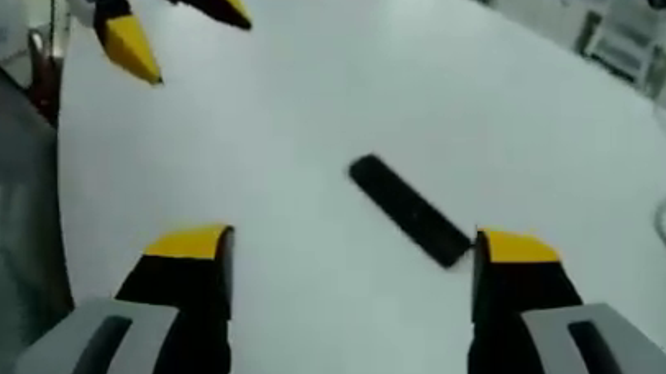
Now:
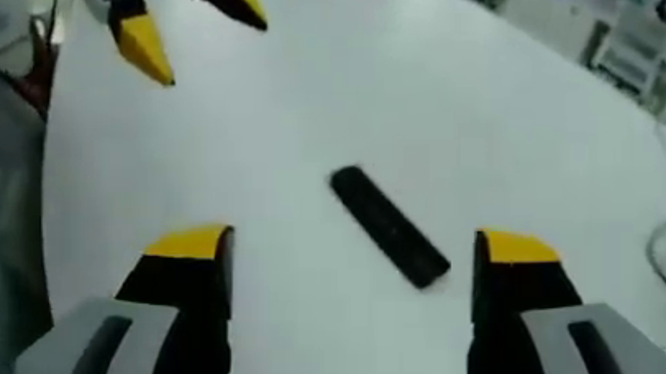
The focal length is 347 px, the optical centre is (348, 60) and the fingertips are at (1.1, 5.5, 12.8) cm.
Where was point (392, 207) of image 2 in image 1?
[412, 192]
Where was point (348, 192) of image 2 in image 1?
[367, 180]
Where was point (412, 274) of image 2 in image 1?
[436, 254]
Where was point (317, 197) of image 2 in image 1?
[332, 188]
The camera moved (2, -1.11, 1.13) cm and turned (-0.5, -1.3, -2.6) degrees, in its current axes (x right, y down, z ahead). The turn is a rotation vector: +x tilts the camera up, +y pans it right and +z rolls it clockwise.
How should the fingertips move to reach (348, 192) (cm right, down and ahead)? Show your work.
Match in image 1: (367, 180)
Lens distortion: small
With the camera's turn undone = (367, 180) rotated by (0.5, 1.3, 2.6) degrees = (369, 178)
Disparity in x = 369 - 348 = 21 px
Pixels from centre = 369 - 348 = 21 px
Depth = (focal length * move right - pixels from centre * move ahead) / disparity = (347 * 2 - 21 * 1.13) / 21 = (694 - 23.73) / 21 = 670.27 / 21 = 31.9 cm
Right of the camera ≈ 0.0 cm
Down from the camera ≈ 12.8 cm
Offset = (right, down, depth) - fingertips = (0.0, 12.8, 31.9) - (1.1, 5.5, 12.8) = (-1.1, 7.3, 19.1) cm
Between the fingers? no
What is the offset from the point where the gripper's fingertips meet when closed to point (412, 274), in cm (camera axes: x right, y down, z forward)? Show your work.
Match in image 1: (436, 254)
Lens distortion: large, but it has little effect on this depth
With the camera's turn undone = (436, 254) rotated by (0.5, 1.3, 2.6) degrees = (435, 255)
Disparity in x = 435 - 412 = 23 px
Pixels from centre = 435 - 348 = 87 px
Depth = (focal length * move right - pixels from centre * move ahead) / disparity = (347 * 2 - 87 * 1.13) / 23 = (694 - 98.31) / 23 = 595.69 / 23 = 25.9 cm
Right of the camera ≈ 5.6 cm
Down from the camera ≈ 18.8 cm
Offset = (right, down, depth) - fingertips = (5.6, 18.8, 25.9) - (1.1, 5.5, 12.8) = (4.5, 13.3, 13.1) cm
Between the fingers? no
